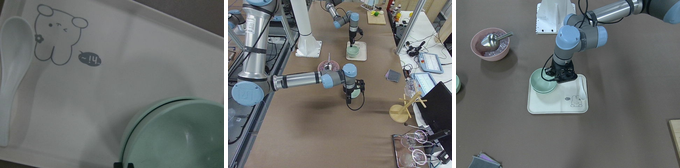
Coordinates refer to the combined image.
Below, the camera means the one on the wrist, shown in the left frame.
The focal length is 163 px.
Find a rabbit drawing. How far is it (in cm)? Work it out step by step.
Position in the image: (57, 36)
Endpoints: (46, 60), (64, 11)
Span in the image = √((64 − 46)² + (60 − 11)²) = 52 px
Physical span ≈ 6.0 cm
Distance = focal length × physical span / span in the image = 163 × 6.0 / 52 = 18.8 cm
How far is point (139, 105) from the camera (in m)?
0.213
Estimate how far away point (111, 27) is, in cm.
19.9
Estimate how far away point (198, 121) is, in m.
0.186
